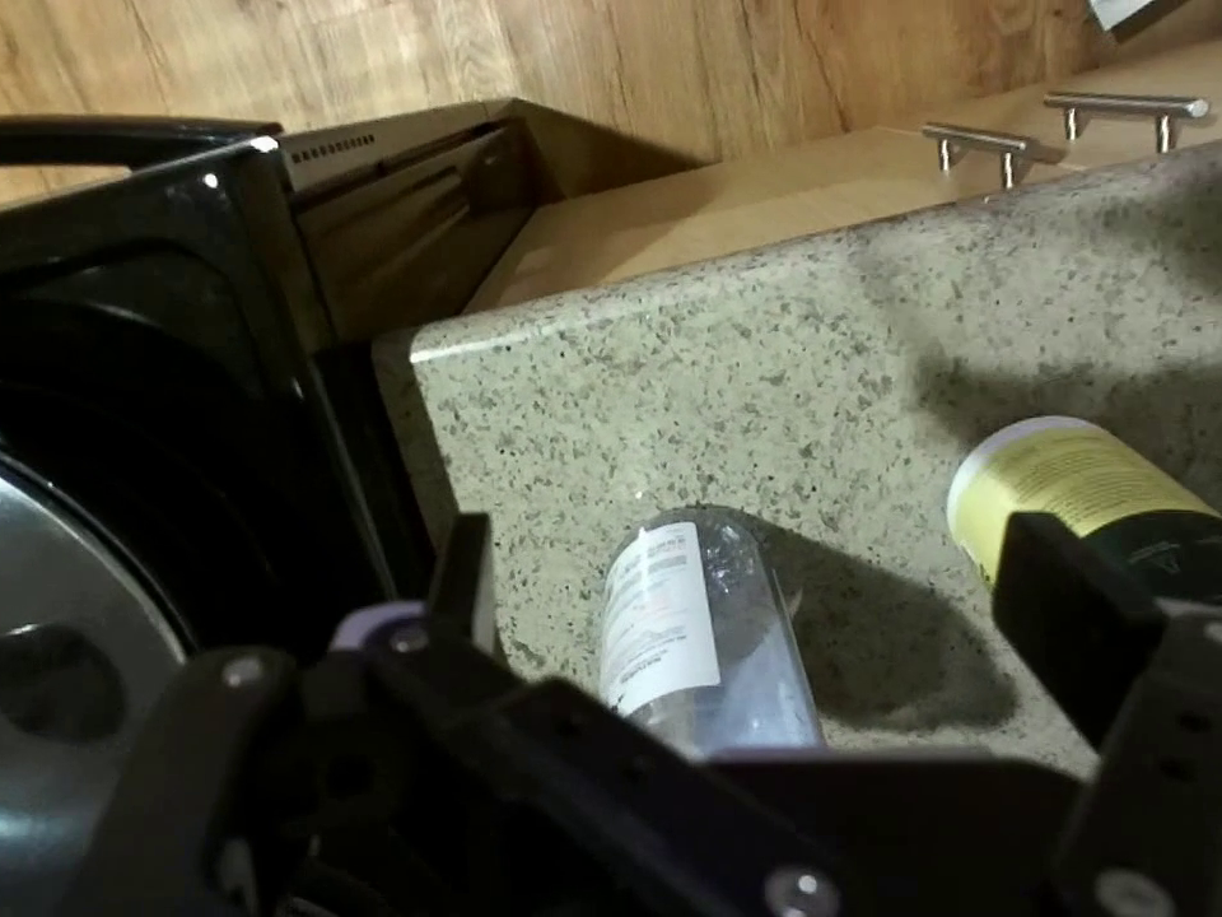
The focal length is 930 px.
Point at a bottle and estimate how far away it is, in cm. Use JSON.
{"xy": [704, 679], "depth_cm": 30.7}
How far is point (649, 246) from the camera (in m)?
0.688
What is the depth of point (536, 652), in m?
0.478
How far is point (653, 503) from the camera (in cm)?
44.5
